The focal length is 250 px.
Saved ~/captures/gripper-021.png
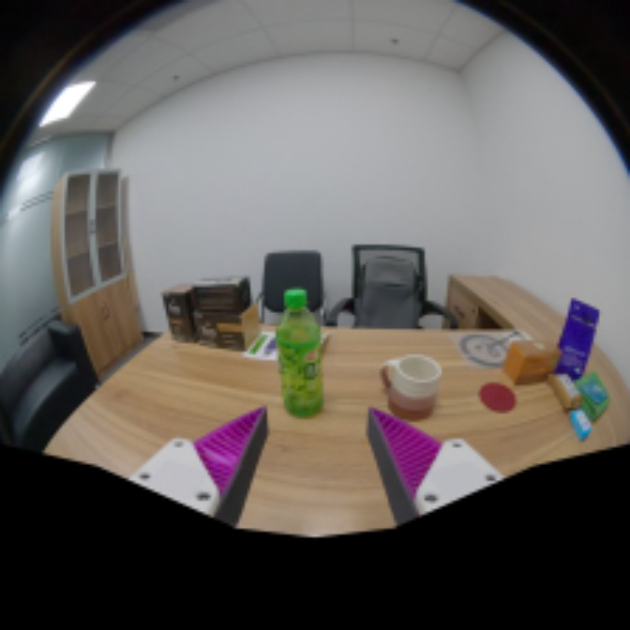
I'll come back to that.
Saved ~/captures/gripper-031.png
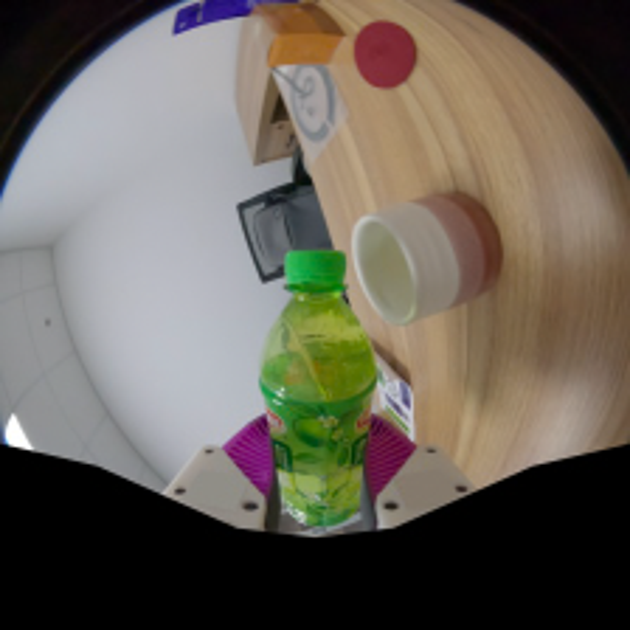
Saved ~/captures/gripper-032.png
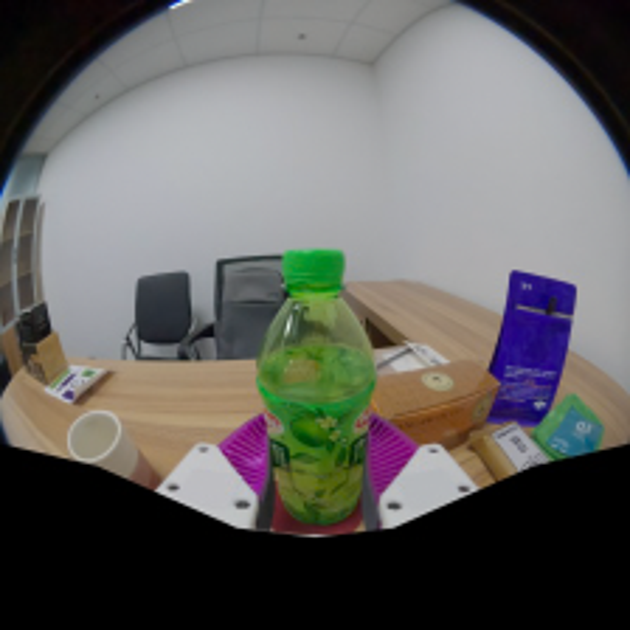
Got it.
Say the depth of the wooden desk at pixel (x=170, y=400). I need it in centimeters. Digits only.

30

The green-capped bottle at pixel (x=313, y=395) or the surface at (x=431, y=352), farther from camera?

surface at (x=431, y=352)

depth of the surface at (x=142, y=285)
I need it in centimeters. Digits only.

114

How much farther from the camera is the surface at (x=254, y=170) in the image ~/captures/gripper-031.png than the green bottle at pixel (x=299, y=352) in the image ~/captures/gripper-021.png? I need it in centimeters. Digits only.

90

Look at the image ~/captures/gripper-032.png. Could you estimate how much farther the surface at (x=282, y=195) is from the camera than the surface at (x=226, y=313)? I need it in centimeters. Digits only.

40

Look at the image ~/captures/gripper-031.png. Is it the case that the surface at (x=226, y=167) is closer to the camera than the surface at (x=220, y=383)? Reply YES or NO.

YES

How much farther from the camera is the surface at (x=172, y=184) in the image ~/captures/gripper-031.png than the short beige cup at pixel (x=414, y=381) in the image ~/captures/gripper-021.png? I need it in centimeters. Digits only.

80

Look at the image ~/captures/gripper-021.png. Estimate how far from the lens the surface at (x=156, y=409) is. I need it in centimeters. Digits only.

43

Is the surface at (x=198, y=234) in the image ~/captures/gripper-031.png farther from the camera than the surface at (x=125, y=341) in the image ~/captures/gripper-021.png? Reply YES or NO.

NO

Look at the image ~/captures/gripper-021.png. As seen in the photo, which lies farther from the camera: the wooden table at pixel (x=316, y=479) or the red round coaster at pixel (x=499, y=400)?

red round coaster

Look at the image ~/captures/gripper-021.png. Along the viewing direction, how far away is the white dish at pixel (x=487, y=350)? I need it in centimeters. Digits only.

57

